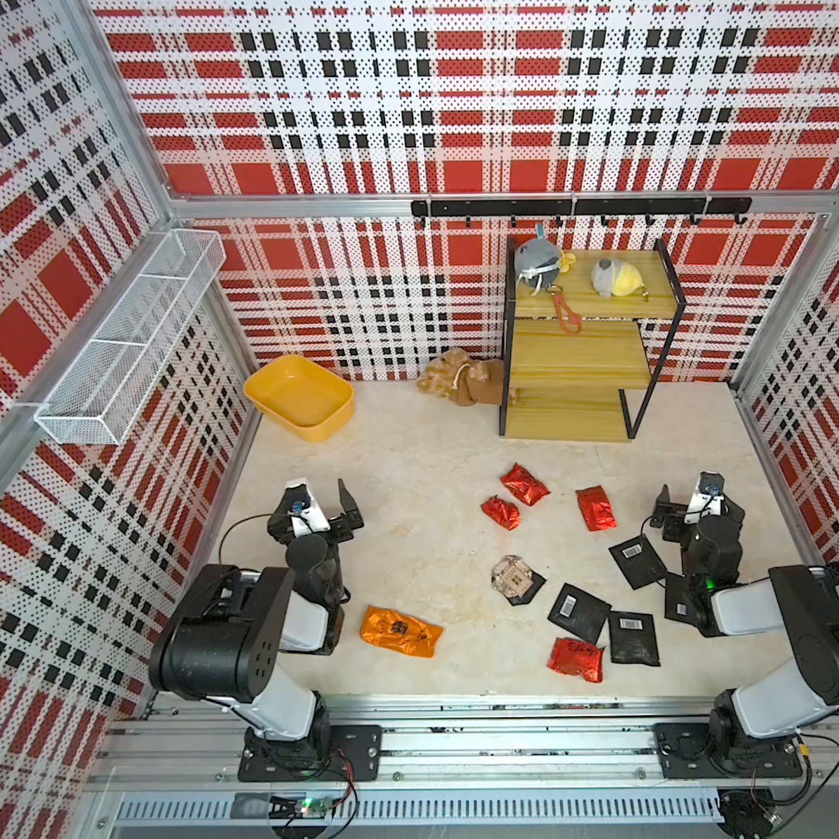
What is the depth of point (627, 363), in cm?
103.4
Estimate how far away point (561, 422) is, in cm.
114.6
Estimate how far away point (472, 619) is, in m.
0.880
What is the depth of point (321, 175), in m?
0.893
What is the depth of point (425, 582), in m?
0.920
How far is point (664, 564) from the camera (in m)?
0.944
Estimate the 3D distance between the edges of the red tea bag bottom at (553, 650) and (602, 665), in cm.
8.2
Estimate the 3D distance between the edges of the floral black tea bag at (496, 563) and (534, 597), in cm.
8.9
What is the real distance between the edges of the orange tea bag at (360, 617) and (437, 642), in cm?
13.7
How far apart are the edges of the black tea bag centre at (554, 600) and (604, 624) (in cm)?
9.2
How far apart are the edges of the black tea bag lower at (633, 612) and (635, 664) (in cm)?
8.1
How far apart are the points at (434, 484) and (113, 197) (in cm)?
72.3
